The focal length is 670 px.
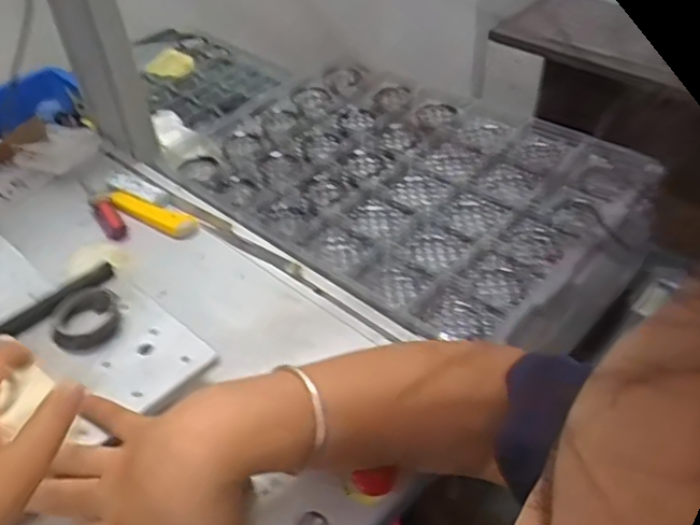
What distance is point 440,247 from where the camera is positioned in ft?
1.993

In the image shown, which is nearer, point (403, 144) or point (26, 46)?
point (403, 144)

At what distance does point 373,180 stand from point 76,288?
311 mm

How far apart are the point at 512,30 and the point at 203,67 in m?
0.629

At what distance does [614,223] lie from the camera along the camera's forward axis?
585 millimetres

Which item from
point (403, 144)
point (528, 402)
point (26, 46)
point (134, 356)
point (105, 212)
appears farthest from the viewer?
point (26, 46)

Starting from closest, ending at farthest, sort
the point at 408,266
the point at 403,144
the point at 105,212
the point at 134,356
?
the point at 134,356 < the point at 408,266 < the point at 105,212 < the point at 403,144

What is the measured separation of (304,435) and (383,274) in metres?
0.245

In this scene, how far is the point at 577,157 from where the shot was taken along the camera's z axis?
65.2 centimetres

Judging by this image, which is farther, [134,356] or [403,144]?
[403,144]

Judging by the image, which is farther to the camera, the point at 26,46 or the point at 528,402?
the point at 26,46

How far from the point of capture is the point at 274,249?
0.609m

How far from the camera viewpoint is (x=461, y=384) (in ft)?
1.332

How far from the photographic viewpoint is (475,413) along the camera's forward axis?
0.412m

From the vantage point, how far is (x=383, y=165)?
710 millimetres

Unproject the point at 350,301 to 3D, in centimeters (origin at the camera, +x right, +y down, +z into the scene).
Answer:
(0.0, 3.2, 55.2)

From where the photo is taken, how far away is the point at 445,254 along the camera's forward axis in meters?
0.601

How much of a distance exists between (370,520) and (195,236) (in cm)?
31.7

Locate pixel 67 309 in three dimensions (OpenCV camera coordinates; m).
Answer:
(-0.210, 0.035, 0.495)

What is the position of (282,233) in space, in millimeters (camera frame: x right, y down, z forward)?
(-64, -27, 633)

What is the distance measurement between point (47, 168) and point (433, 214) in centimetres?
41.5

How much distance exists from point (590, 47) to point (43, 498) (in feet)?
4.026

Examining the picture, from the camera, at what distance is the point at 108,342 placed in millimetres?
487
